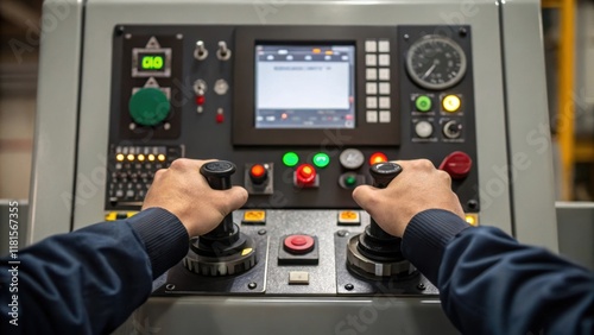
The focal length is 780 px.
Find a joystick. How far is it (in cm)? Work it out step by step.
Pixel: (377, 240)
Edges: (376, 278), (384, 162)
Size in the image = sqrt((384 - 376)^2 + (278 - 162)^2) = 116 px
True size ≈ 15.7 cm
Depth = focal length * true size / size in the image = 780 * 15.7 / 116 = 105.6 cm
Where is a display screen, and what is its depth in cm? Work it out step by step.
Pixel: (304, 87)
Edges: (256, 87), (354, 87)
Size in the image = 354 - 256 = 98 px
True size ≈ 15.2 cm
Depth = focal length * true size / size in the image = 780 * 15.2 / 98 = 121.0 cm
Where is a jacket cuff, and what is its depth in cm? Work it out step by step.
Pixel: (430, 239)
Edges: (416, 266), (444, 210)
Size in the image = sqrt((444 - 416)^2 + (266 - 210)^2) = 63 px
True size ≈ 7.8 cm
Depth = focal length * true size / size in the image = 780 * 7.8 / 63 = 96.6 cm
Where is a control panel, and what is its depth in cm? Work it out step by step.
Pixel: (290, 143)
Edges: (108, 143), (475, 146)
Size in the image = sqrt((475 - 108)^2 + (146 - 143)^2) = 367 px
True size ≈ 56.1 cm
Depth = focal length * true size / size in the image = 780 * 56.1 / 367 = 119.2 cm
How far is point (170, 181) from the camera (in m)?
1.06
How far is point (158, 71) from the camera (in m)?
1.22
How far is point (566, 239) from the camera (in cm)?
120.0
